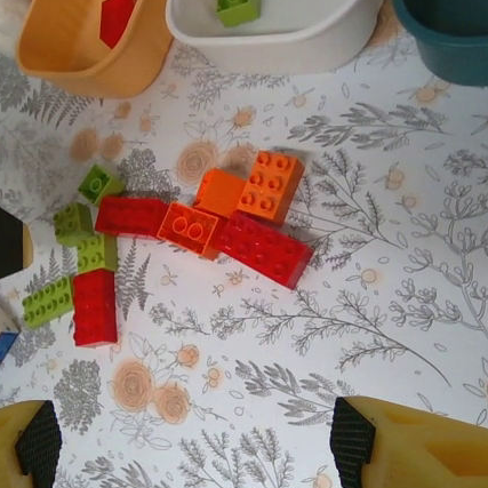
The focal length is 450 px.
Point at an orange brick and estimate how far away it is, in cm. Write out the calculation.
Position in the image: (222, 189)
Edges: (211, 212), (227, 172)
Apparent size = √((227 − 211)² + (212 − 172)²) = 43 px
Actual size ≈ 3.2 cm
Depth = focal length × actual size ÷ apparent size = 450 × 3.2 ÷ 43 = 33.5 cm
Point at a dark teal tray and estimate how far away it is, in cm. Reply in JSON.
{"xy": [457, 26], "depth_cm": 29.7}
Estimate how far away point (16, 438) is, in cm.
7.2
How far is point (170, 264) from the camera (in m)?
0.374
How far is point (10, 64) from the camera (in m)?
0.584
